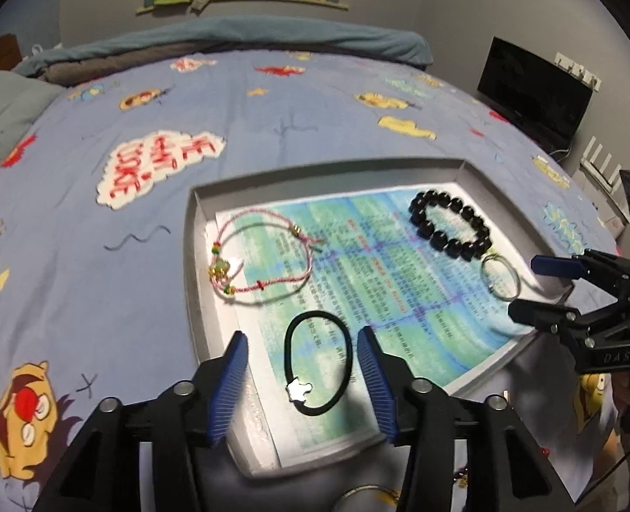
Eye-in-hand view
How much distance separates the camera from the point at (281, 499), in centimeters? The estimated depth of the point at (281, 499) from the camera is 9.0 centimeters.
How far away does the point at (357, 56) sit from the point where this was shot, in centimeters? The distance from the camera to the point at (357, 56) is 87.6 centimeters.
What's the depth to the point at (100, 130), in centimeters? Measured from the camera, the point at (100, 130) is 30.1 centimeters away.
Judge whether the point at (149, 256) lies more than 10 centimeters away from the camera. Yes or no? yes
